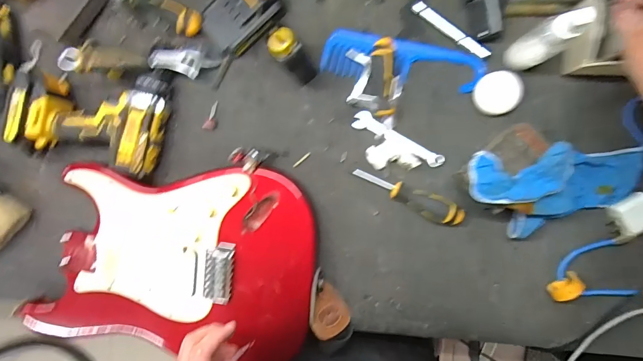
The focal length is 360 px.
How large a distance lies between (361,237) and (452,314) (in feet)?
0.581

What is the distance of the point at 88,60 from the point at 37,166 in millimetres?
245

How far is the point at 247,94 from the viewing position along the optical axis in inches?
20.83

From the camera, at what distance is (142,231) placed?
521 mm

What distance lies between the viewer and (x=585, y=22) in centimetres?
34.9

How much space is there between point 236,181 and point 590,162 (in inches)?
18.59

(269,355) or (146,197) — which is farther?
(269,355)

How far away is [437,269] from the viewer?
52.3cm

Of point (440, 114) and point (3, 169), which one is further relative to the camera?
point (3, 169)

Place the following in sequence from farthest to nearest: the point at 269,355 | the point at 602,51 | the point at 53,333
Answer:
the point at 269,355 > the point at 53,333 > the point at 602,51

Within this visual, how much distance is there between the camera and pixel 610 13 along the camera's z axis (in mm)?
406

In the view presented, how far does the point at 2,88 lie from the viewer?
0.526 m

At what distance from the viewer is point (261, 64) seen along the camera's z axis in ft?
1.721

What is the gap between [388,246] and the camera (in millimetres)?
520

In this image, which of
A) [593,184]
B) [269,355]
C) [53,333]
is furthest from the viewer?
[269,355]

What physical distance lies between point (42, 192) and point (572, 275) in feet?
2.699

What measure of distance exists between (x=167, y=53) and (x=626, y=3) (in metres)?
0.568

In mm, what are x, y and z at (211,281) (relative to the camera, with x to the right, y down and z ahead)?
(-159, 146, 514)

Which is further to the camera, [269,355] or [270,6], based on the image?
[269,355]

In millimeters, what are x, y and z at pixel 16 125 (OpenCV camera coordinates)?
(-427, -77, 498)

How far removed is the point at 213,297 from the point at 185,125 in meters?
0.261

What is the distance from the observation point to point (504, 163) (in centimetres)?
44.3

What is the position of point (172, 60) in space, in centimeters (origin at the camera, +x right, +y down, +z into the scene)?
(-21.3, -17.1, 50.8)
